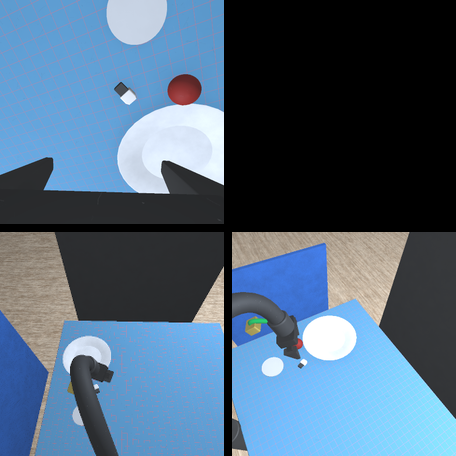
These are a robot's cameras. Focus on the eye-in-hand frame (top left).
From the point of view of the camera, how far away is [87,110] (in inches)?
12.53

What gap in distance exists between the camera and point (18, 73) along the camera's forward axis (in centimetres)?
29.5

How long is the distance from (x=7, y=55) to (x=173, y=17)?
0.28 m

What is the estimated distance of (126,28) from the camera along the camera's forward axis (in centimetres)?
25.2

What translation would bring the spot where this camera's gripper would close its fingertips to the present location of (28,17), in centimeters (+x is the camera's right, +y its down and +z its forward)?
(-12.7, -19.5, 11.6)

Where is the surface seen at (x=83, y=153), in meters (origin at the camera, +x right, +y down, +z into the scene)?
(-0.063, 0.093, 0.363)

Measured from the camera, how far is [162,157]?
349mm

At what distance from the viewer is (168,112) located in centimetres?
29.2

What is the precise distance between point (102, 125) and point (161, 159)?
0.479 ft

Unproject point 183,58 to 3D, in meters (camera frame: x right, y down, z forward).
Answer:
(0.116, -0.086, 0.269)

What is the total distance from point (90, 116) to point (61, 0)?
19.6cm

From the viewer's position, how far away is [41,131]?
1.131 ft

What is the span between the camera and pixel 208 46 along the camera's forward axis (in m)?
0.26

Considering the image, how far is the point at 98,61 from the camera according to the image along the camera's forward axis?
278 mm

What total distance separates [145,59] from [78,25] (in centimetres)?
12.0

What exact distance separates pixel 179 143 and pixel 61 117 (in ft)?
0.80

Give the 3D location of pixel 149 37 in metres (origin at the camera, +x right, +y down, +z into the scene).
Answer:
(0.057, -0.115, 0.255)

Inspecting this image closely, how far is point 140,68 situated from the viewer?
11.00 inches

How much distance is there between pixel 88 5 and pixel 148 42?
106 mm
